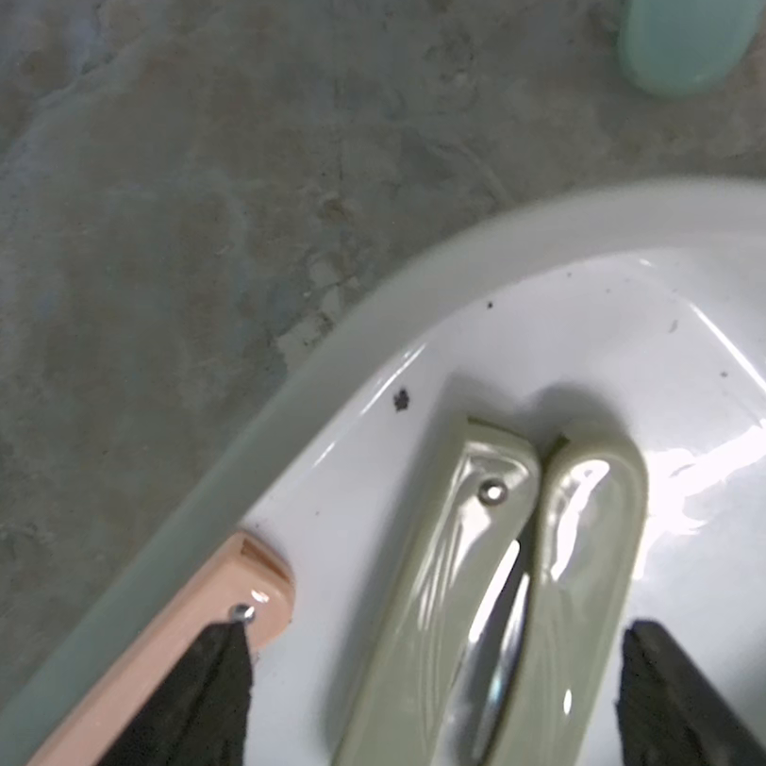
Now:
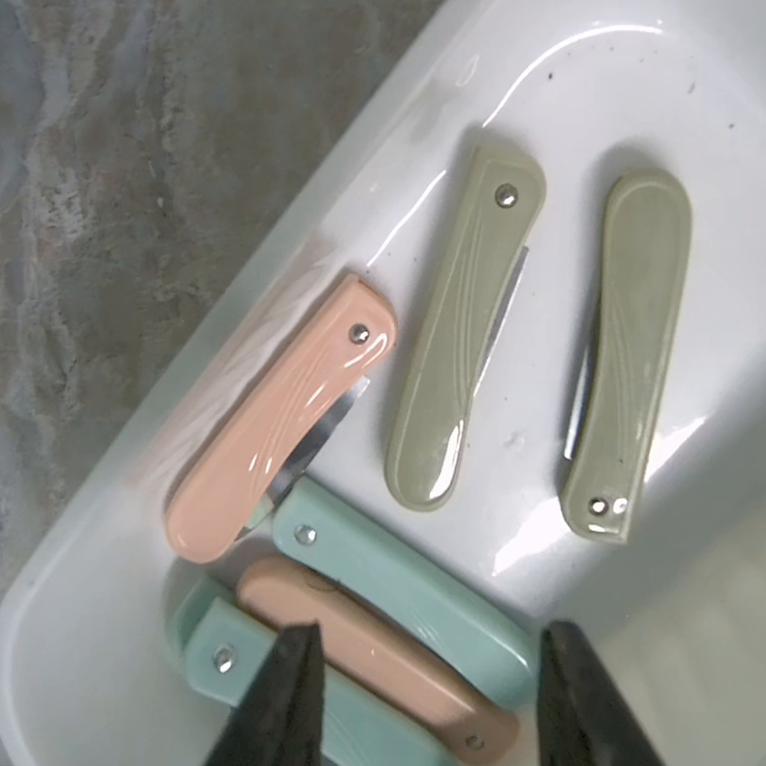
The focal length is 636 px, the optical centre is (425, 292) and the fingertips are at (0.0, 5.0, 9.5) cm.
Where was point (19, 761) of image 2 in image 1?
out of view
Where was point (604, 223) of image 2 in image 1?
[542, 489]
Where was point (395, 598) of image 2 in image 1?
out of view
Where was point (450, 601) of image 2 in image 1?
out of view
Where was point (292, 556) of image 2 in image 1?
out of view
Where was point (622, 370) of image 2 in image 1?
[551, 668]
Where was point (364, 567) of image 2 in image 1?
out of view
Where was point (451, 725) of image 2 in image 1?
out of view
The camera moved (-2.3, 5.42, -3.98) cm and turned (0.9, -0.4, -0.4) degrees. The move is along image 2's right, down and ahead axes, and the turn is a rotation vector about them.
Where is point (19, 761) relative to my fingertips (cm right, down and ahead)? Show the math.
In image 1: out of view, so can't triangulate
Depth by eye ≈ 14.1 cm
Right of the camera ≈ -9.0 cm
Down from the camera ≈ 9.8 cm
From the fingertips = (right, down, depth) - fingertips = (-9.0, 9.8, 14.1) - (0.0, 5.0, 9.5) = (-9.0, 4.8, 4.6) cm
Between the fingers? no
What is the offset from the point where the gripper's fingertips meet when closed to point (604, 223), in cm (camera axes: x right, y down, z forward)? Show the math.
In image 1: (542, 489)
Lens distortion: small
With the camera's turn undone = (542, 489) rotated by (-0.9, 0.4, 0.4) degrees = (546, 501)
Shift in y = 501 - 223 = 278 px
Pixels from centre = 501 - 292 = 209 px
Depth = (focal length · move down - pixels from centre · move ahead) / shift = (636 · 5.42 - 209 · (-3.98)) / 278 = (3447.12 - (-831.82)) / 278 = 4278.94 / 278 = 15.4 cm
Right of the camera = (x - centre x) · depth / focal length = (604 - 425) · 15.4 / 636 = 4.3 cm
Down from the camera = (y - centre y) · depth / focal length = (223 - 292) · 15.4 / 636 = -1.7 cm
From the fingertips = (right, down, depth) - fingertips = (4.3, -1.7, 15.4) - (0.0, 5.0, 9.5) = (4.3, -6.7, 5.9) cm
Between the fingers? no
